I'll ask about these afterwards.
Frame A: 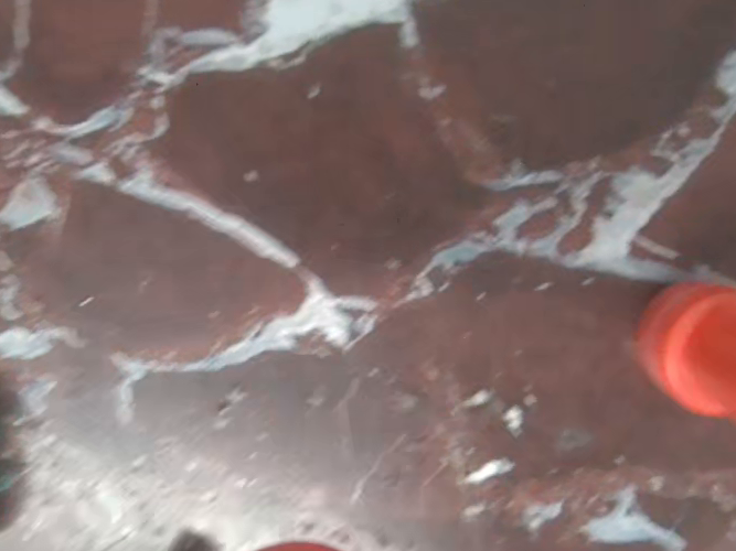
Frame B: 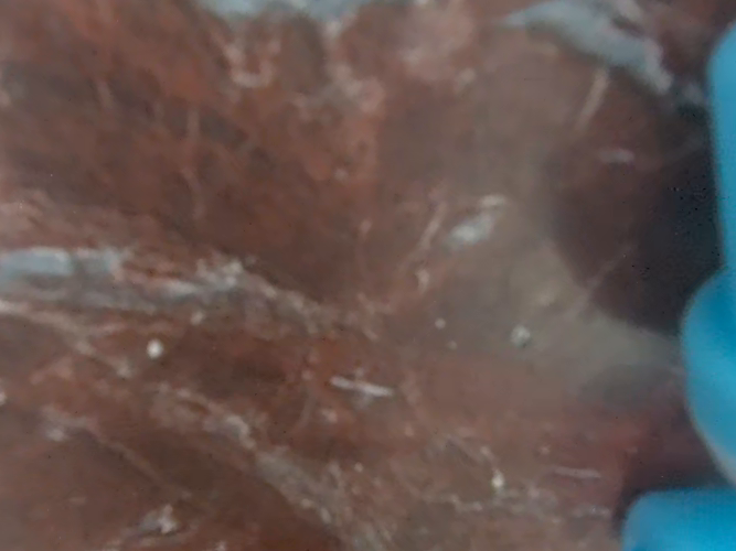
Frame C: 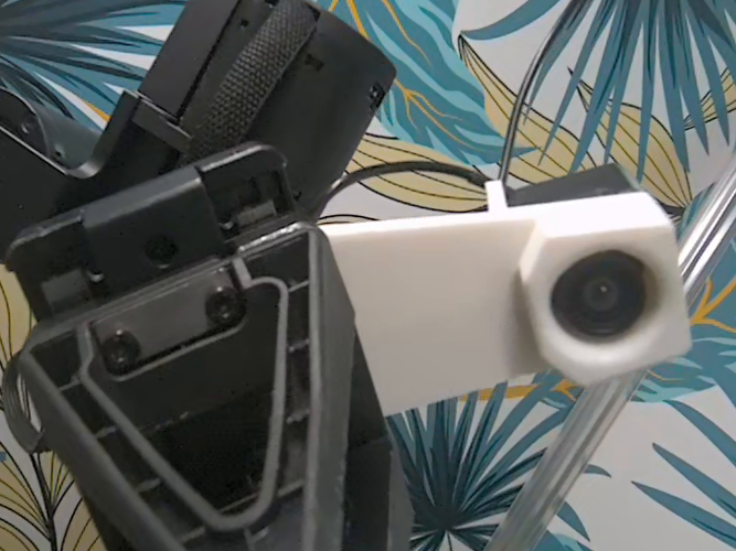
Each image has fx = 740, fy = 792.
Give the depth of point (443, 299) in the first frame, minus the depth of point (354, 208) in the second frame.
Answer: 11.8 centimetres
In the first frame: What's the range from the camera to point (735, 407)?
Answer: about 15.4 centimetres
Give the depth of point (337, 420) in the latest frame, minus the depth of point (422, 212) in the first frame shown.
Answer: -6.0 centimetres
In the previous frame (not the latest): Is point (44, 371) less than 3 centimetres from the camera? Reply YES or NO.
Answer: NO
